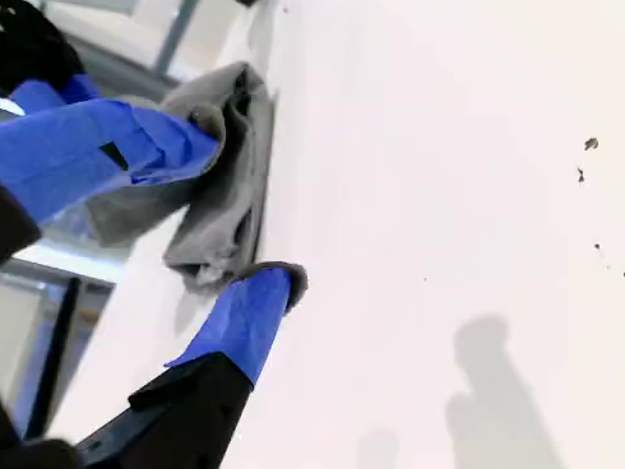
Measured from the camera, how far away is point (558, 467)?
136 mm

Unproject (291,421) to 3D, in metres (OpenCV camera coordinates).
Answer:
(-0.009, 0.080, 0.251)

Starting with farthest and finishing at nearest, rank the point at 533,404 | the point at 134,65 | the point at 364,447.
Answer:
the point at 134,65 > the point at 364,447 > the point at 533,404

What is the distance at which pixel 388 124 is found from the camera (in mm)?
263

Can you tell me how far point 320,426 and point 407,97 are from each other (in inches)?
5.68

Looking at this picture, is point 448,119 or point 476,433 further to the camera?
point 448,119

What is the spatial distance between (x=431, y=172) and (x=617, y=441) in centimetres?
11.8

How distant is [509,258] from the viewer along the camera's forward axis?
170 millimetres

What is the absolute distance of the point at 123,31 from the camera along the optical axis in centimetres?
252.9

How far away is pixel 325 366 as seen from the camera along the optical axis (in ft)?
0.794

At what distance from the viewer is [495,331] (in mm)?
166

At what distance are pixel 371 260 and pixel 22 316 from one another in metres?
2.587

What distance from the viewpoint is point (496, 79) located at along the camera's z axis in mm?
201

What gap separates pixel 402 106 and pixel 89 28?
260.5 cm

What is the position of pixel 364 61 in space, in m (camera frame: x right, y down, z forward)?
(0.028, -0.094, 0.309)

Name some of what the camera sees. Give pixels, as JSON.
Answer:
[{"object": "towel", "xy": [222, 179]}]

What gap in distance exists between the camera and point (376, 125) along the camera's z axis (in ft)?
0.894

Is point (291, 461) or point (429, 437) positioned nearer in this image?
point (429, 437)
